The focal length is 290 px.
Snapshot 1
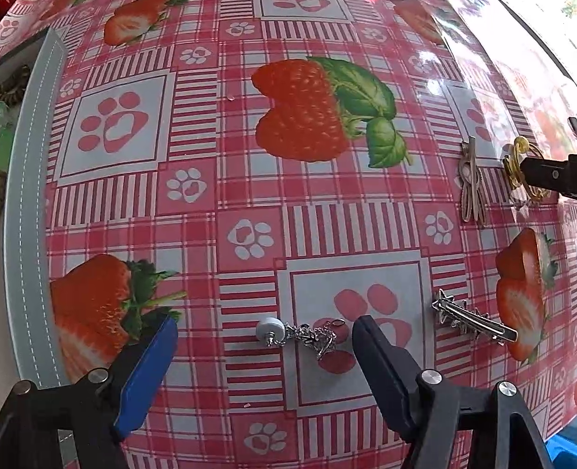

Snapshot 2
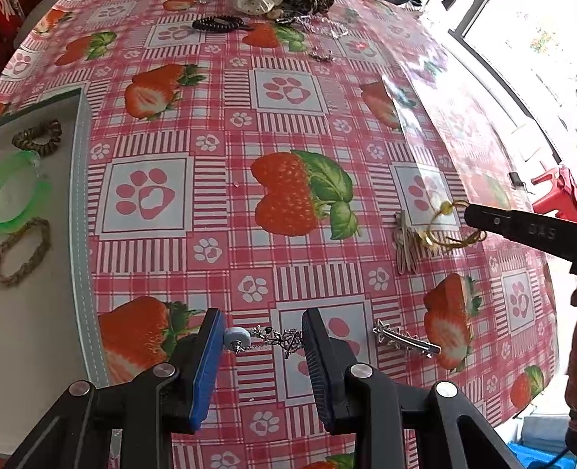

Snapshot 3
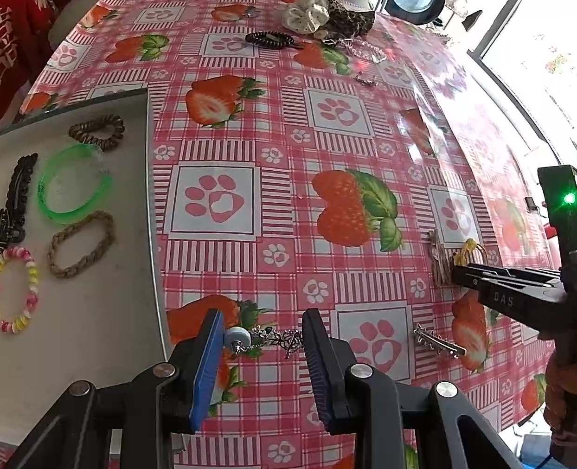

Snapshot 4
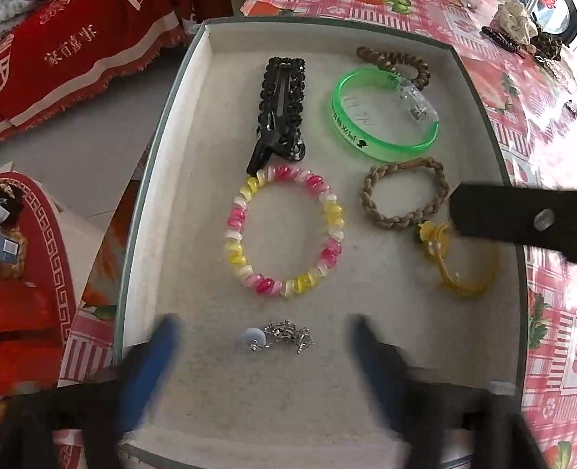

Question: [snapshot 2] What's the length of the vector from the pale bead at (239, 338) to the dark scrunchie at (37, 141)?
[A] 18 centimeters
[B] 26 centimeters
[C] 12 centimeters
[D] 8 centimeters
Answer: B

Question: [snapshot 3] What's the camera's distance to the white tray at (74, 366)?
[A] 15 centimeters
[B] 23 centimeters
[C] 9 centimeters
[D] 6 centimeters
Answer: A

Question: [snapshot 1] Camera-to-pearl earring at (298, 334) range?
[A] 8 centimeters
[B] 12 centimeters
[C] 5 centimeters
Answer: B

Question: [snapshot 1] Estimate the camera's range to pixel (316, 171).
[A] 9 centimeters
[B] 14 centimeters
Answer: B

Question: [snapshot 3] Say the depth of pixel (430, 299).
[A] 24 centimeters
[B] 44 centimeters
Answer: A

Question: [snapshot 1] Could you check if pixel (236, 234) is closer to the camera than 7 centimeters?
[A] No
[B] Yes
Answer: A

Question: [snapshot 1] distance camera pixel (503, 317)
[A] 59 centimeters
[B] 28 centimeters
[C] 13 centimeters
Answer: C

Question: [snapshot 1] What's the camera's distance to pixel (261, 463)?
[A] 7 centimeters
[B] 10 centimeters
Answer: B

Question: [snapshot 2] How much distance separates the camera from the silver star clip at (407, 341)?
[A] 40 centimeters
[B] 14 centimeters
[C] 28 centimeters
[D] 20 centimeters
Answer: D

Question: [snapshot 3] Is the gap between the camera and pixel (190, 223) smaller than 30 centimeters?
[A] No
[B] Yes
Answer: B

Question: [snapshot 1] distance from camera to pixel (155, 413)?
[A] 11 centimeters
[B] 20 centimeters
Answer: A

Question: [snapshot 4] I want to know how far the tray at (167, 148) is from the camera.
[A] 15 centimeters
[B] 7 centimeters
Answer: A

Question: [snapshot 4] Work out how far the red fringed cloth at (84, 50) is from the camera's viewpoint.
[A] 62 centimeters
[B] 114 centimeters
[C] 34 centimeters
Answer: A

